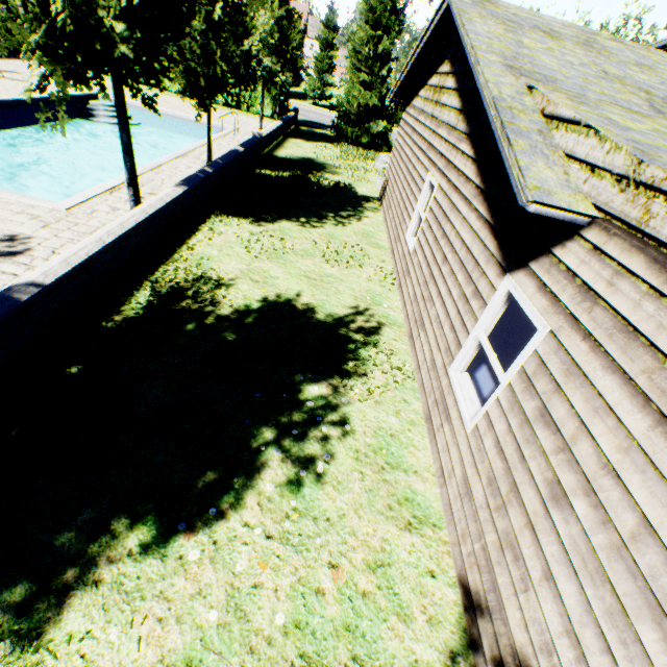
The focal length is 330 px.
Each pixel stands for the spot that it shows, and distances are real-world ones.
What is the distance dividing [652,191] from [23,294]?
6.55 m

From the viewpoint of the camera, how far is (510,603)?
110 inches

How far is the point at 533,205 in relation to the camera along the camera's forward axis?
2732 millimetres

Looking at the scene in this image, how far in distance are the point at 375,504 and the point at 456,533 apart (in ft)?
3.09

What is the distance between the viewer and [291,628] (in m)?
3.00

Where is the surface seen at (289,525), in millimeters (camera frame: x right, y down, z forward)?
(-485, 2105, 3650)

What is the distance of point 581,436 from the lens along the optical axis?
2.46m

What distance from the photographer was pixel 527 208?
110 inches

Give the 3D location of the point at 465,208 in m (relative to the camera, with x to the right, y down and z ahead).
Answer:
(2.10, -1.99, 5.32)

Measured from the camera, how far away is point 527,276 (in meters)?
3.44

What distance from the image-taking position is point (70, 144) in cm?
1647

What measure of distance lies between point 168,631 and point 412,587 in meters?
2.30

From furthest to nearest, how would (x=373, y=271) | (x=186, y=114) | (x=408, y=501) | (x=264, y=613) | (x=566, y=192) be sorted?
1. (x=186, y=114)
2. (x=373, y=271)
3. (x=408, y=501)
4. (x=264, y=613)
5. (x=566, y=192)

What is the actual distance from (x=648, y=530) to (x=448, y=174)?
20.2ft

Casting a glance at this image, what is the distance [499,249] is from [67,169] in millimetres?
18377

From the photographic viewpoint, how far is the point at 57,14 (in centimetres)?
538

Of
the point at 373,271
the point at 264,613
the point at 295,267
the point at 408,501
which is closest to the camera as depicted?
the point at 264,613

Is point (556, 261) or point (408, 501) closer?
point (556, 261)

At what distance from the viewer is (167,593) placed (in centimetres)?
300

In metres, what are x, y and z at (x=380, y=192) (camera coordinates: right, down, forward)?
(2.05, -6.11, 14.43)

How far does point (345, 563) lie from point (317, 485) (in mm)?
865

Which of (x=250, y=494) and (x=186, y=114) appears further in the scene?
(x=186, y=114)

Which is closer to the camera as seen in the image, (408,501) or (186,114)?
(408,501)
